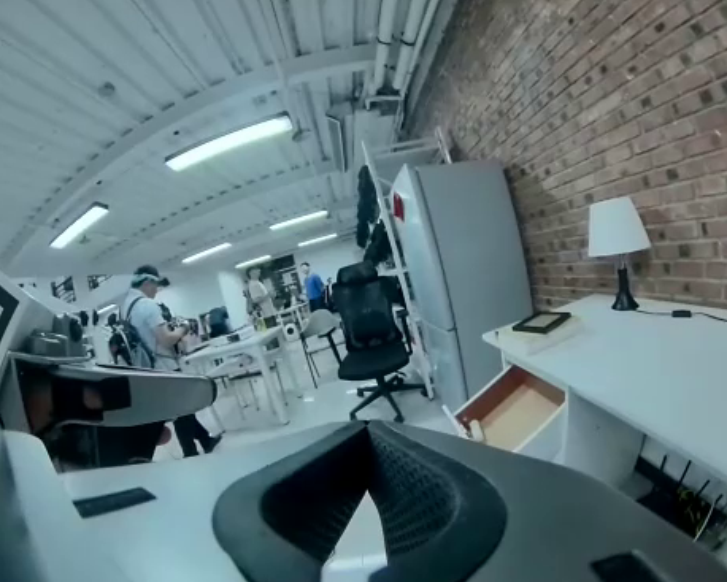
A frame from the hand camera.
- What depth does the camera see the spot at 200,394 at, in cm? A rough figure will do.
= 15
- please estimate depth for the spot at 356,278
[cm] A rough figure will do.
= 202
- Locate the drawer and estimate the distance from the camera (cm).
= 516,409, 68 cm
